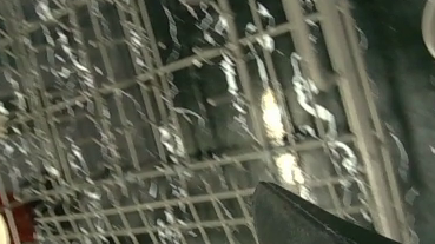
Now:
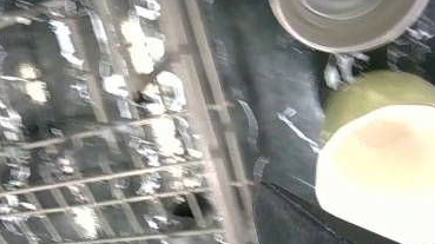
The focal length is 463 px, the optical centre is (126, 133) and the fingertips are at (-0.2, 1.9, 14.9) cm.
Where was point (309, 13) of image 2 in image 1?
out of view
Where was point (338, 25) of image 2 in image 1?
out of view
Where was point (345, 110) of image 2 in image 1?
out of view
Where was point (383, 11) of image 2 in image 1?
out of view
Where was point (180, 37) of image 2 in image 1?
[346, 70]
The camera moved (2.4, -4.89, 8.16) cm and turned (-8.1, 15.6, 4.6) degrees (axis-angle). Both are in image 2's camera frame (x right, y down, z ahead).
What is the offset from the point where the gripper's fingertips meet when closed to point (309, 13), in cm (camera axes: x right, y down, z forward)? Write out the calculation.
Same point in image 1: out of view, so can't triangulate
Estimated depth ≈ 31.0 cm
Right of the camera ≈ 12.4 cm
Down from the camera ≈ -8.1 cm
From the fingertips = (right, down, depth) − fingertips = (12.4, -8.1, 31.0) − (-0.2, 1.9, 14.9) = (12.6, -10.0, 16.1) cm
Between the fingers? no
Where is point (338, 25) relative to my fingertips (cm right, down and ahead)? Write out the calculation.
Same point in image 1: out of view, so can't triangulate
Estimated depth ≈ 29.7 cm
Right of the camera ≈ 13.8 cm
Down from the camera ≈ -7.0 cm
From the fingertips = (right, down, depth) − fingertips = (13.8, -7.0, 29.7) − (-0.2, 1.9, 14.9) = (14.0, -8.9, 14.8) cm
Between the fingers? no
